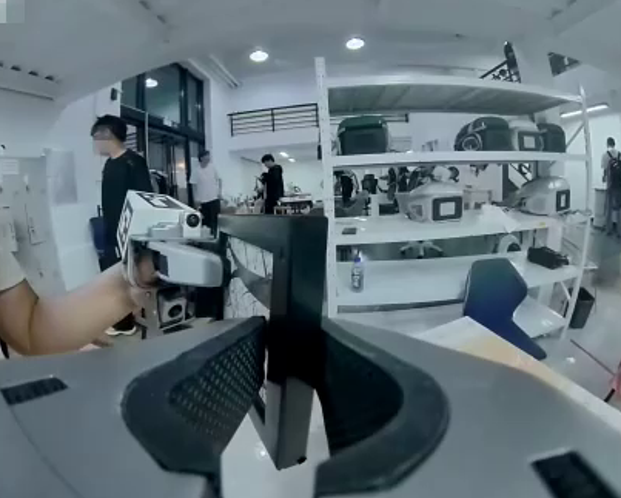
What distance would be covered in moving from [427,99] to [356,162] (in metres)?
0.634

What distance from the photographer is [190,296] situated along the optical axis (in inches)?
9.54

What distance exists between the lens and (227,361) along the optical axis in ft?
0.275

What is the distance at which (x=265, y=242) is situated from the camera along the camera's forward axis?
11.2 centimetres

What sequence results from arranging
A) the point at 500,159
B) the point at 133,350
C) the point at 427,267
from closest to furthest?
the point at 133,350
the point at 500,159
the point at 427,267

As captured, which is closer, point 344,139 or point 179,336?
point 179,336

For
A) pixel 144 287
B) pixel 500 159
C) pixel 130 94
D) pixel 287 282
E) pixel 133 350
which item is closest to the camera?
pixel 133 350

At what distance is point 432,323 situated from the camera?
4.586 feet

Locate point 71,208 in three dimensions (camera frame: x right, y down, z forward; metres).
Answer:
(-2.628, -0.320, 1.801)

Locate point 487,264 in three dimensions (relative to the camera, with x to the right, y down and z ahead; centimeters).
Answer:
(97.9, 11.8, 115.5)

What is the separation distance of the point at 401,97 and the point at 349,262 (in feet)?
3.029

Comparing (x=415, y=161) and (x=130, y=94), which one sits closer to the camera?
(x=415, y=161)

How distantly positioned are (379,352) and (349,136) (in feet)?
3.752

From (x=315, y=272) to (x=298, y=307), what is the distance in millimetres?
17

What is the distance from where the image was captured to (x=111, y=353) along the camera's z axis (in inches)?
2.29

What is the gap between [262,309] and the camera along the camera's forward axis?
12.6cm

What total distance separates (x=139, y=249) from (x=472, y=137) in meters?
1.652

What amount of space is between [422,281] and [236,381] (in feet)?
3.753

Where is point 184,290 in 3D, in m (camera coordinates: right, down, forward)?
(-0.139, 0.050, 0.240)

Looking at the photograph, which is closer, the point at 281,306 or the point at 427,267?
the point at 281,306

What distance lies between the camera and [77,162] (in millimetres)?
1889

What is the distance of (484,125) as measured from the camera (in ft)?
3.454

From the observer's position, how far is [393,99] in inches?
41.25
